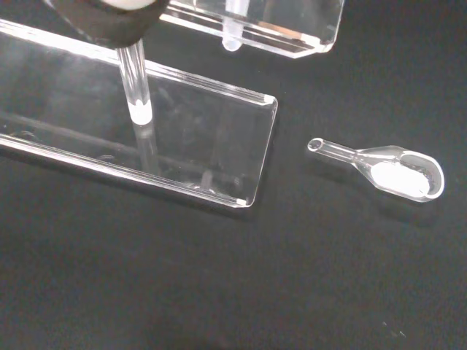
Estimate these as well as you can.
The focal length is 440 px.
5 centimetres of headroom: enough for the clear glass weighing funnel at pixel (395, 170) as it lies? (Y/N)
Y
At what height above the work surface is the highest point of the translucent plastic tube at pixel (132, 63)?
It reaches 9 centimetres.
